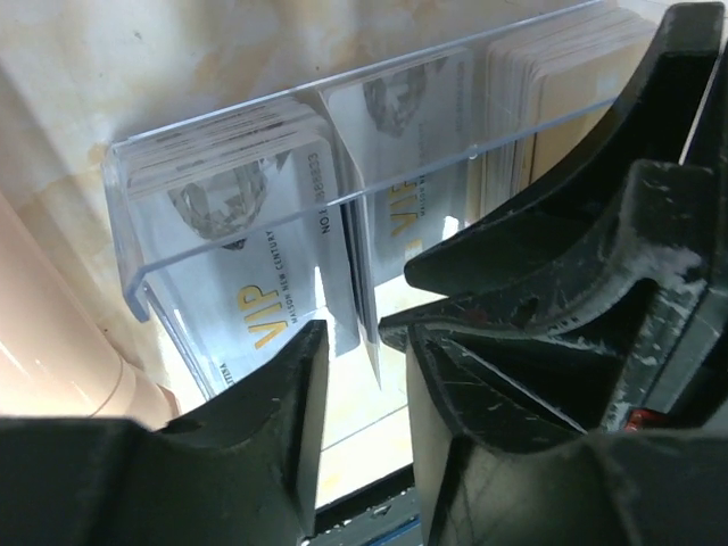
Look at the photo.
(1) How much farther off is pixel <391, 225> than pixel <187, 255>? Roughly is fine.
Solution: Depth difference is 0.07 metres.
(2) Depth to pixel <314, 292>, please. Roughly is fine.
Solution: The depth is 0.16 metres.
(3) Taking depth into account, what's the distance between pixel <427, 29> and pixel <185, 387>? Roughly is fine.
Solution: ~0.16 metres
